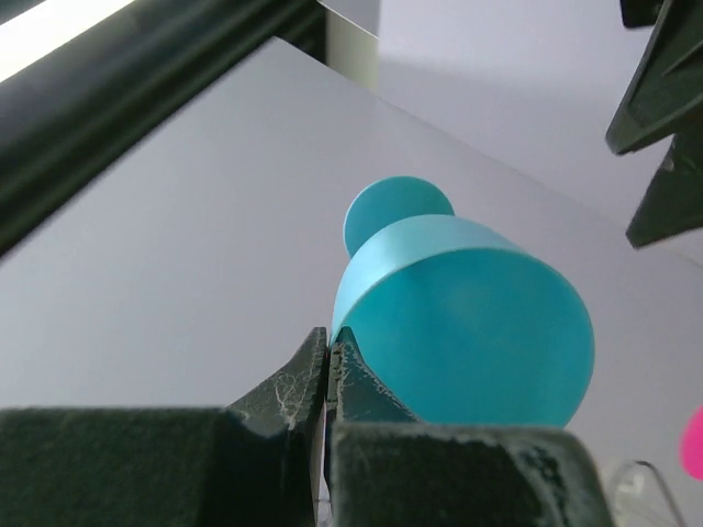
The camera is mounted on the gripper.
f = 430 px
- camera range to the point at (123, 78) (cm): 166.8
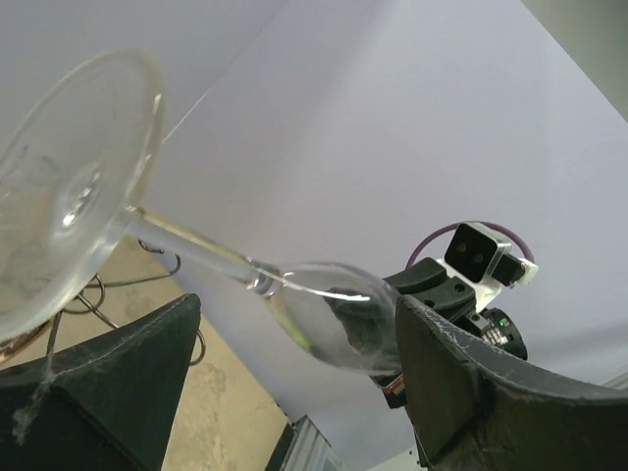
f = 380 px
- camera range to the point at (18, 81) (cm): 52.8
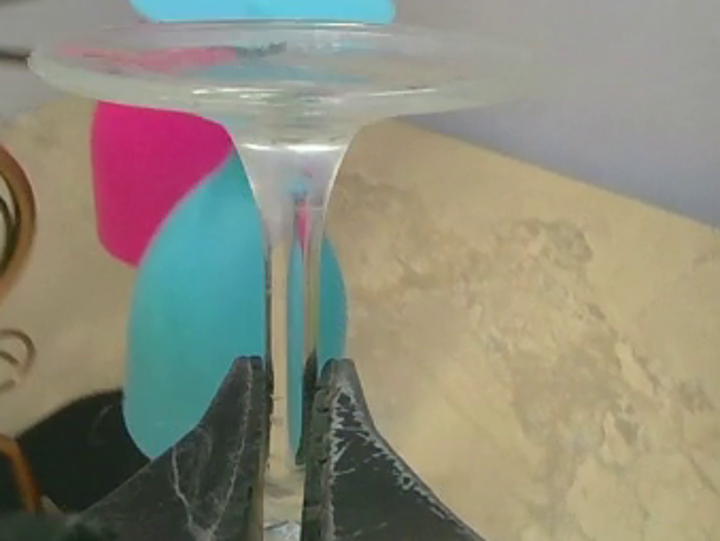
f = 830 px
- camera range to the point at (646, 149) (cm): 78.6
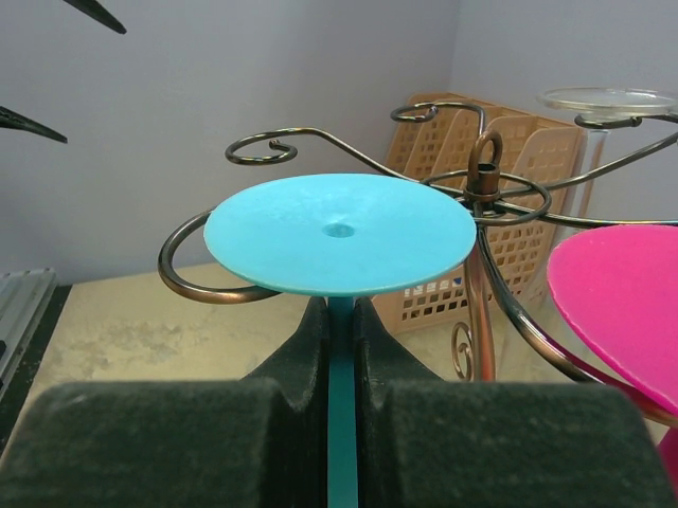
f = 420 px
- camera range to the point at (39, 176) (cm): 64.8
